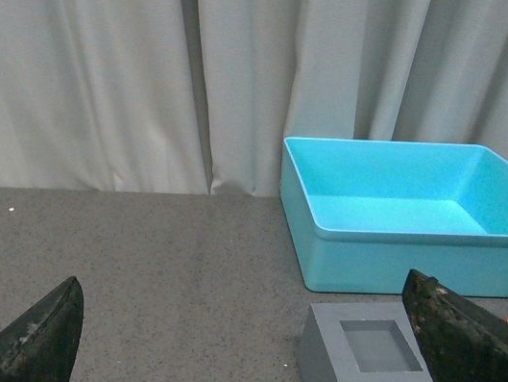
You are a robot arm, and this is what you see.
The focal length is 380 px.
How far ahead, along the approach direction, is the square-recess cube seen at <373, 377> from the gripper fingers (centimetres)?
10.6 cm
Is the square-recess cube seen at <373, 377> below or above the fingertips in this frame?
below
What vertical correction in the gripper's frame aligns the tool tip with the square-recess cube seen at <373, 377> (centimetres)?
17.9 cm down
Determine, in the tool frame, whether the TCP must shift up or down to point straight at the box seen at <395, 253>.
down
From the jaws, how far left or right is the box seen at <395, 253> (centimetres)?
20.1 cm right
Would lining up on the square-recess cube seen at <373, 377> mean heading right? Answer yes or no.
yes
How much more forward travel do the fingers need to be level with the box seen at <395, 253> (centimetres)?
26.1 cm
